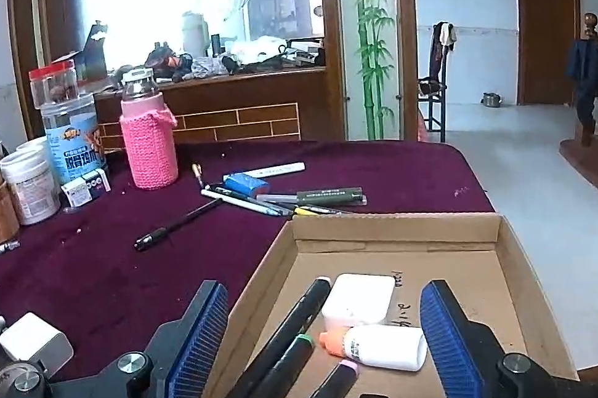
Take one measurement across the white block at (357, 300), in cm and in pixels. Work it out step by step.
Actual size: about 4.6 cm
Endpoints: (326, 300), (391, 300)
Size in the image = 391 - 326 = 65 px
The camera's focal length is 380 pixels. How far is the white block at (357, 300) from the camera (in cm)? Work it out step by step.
Distance from the camera = focal length * actual size / size in the image = 380 * 4.6 / 65 = 26.9 cm
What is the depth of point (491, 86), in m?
4.288
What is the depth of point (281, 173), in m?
0.576
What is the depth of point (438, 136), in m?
3.261
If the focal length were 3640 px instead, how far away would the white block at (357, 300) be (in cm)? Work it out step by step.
Distance from the camera = focal length * actual size / size in the image = 3640 * 4.6 / 65 = 257.6 cm
